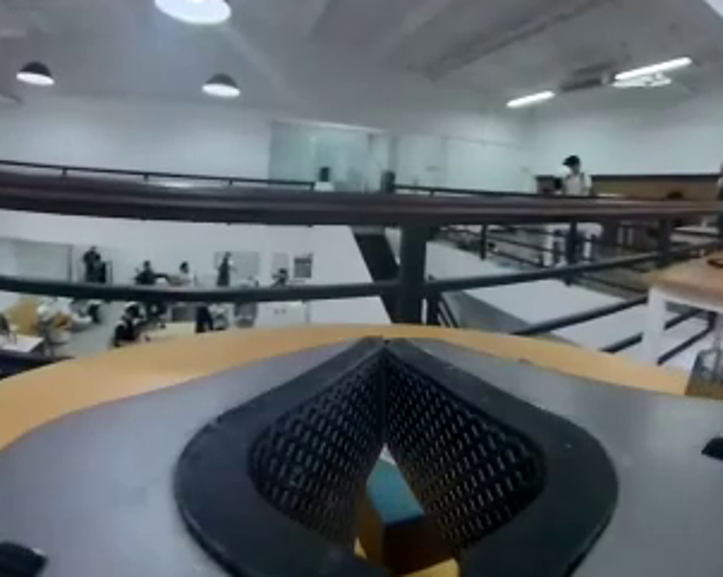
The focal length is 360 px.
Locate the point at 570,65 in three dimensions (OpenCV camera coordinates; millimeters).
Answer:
(3461, -3375, 4545)

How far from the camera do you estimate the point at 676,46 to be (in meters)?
3.23

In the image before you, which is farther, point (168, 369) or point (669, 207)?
point (669, 207)

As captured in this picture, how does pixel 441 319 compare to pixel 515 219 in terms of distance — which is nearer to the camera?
pixel 515 219

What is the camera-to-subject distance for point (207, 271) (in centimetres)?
619.8

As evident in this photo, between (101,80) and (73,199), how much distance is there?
5664 mm

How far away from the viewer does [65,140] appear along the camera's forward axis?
4501mm

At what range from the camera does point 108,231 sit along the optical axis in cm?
542.8

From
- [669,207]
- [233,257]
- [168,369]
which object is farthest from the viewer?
[233,257]

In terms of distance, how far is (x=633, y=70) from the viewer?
3738 mm

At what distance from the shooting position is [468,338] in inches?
25.82

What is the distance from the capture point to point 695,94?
142.91 inches

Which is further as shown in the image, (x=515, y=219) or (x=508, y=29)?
(x=508, y=29)

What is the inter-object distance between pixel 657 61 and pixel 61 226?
9988 mm

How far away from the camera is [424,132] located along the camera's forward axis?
590.3 cm

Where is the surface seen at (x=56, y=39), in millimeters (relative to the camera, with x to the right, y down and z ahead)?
(-4689, -3244, 3597)

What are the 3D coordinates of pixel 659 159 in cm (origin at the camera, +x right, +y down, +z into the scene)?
(465.1, -166.4, 439.7)

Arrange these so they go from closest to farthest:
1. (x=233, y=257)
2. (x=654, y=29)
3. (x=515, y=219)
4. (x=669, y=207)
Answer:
(x=515, y=219) < (x=669, y=207) < (x=654, y=29) < (x=233, y=257)

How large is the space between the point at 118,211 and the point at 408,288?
0.68m

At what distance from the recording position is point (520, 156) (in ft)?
20.77

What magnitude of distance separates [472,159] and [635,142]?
2.86 metres

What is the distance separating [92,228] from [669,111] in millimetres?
9523

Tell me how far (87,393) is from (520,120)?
758.0 cm
